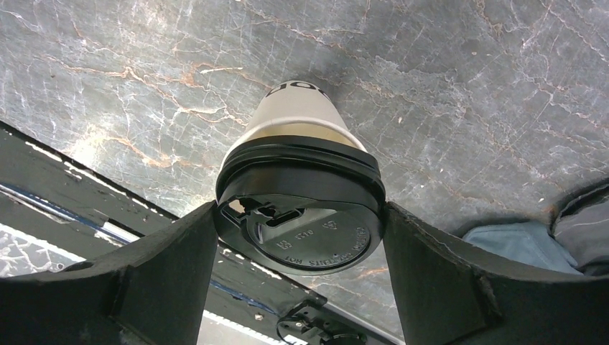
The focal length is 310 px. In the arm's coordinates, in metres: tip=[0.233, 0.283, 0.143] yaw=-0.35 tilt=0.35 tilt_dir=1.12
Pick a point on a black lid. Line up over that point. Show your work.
Black lid: pixel (301, 190)
Spot straight below the gripper: (299, 208)
Error right in the image ~ 0.001 m
Error up in the image ~ 0.024 m
Image right, in the arm's axes = (cos(yaw), sin(yaw)) = (cos(-0.35), sin(-0.35)) = (0.939, -0.343)
Image up, in the arm's axes = (-sin(yaw), cos(yaw)) = (0.343, 0.939)
Move = error right * image right + error up * image up = 0.001 * (0.939, -0.343) + 0.024 * (0.343, 0.939) = (0.009, 0.022) m
Target = tip + move = (0.233, 0.283) + (0.009, 0.022) = (0.242, 0.305) m
Distance to move = sqrt(0.009**2 + 0.022**2) = 0.024 m
Lined up before moving (within 0.02 m)? 0.024 >= 0.02, so no
